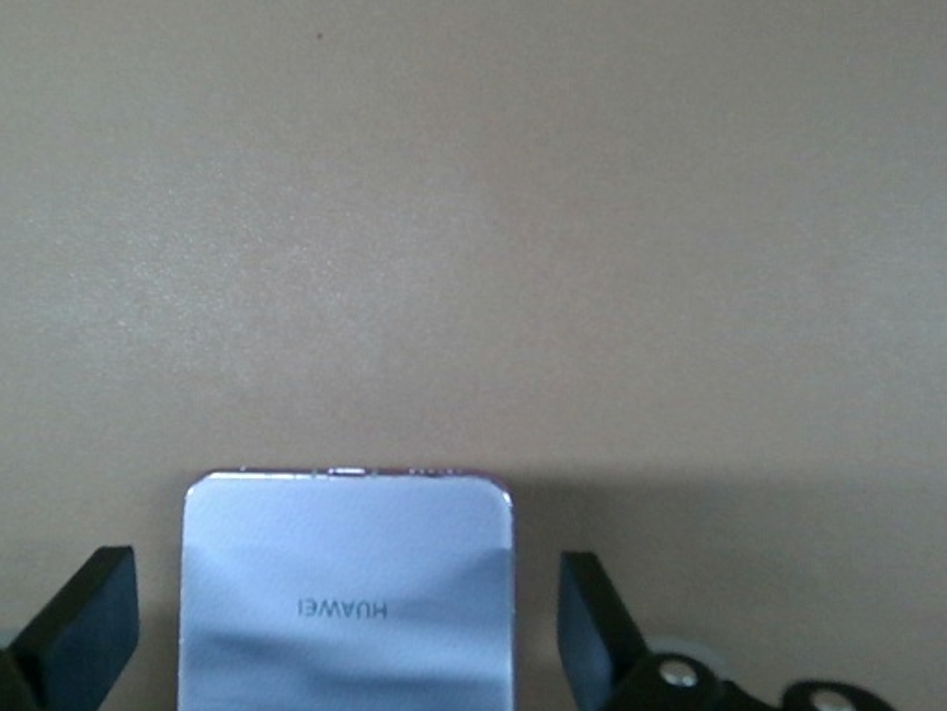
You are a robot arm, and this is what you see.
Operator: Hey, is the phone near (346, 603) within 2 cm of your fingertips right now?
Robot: Yes
